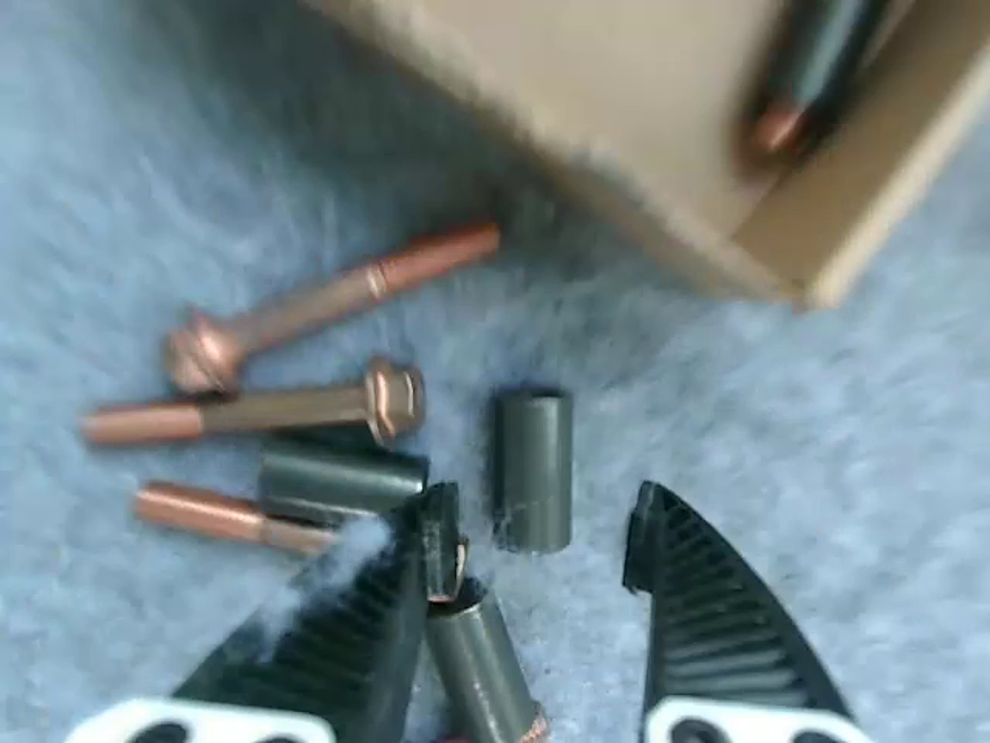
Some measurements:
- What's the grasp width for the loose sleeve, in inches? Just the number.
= 0.7
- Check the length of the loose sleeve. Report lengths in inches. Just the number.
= 1.4
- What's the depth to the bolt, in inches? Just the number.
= 6.0
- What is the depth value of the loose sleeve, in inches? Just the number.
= 5.7
